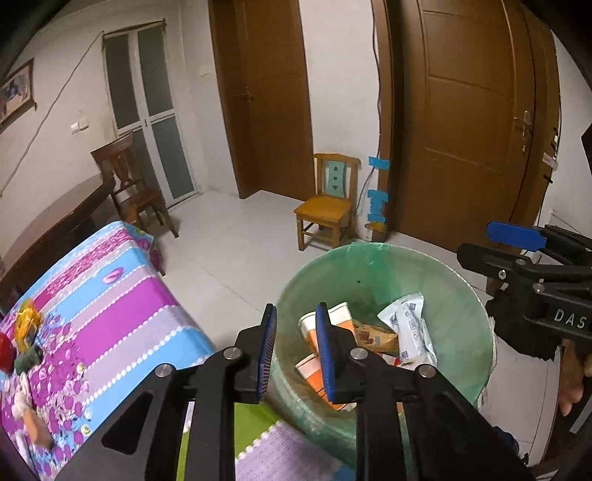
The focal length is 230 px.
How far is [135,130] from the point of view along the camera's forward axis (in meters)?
1.496

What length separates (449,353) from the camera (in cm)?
22.4

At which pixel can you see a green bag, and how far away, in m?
(370,266), 0.294 m

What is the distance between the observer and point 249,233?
1584 mm

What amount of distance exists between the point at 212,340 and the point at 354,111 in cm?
131.0

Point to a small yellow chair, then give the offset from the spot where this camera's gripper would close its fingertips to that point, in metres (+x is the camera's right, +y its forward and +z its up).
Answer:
(325, 207), offset (0.161, 1.080, 0.277)

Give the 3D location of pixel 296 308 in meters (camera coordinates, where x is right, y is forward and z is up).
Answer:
(0.001, 0.247, -0.062)

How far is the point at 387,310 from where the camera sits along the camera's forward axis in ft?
1.023

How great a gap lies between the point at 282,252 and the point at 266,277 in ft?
0.724

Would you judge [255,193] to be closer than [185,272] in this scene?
No

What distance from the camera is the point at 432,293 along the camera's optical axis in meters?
0.263

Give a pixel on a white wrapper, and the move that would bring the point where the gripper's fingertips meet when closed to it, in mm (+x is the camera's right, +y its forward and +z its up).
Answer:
(411, 329), offset (157, 138, -71)

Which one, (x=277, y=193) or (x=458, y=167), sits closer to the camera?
(x=458, y=167)

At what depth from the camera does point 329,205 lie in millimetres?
1223

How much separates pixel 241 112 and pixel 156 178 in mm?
1075

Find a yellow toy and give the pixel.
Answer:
(26, 325)

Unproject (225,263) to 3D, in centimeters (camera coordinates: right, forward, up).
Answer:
(-43.7, 135.8, -7.2)

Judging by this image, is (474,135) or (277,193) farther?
(277,193)

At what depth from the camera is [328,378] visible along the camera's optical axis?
2.73 inches

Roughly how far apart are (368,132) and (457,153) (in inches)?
20.10

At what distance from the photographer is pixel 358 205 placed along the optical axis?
4.207ft
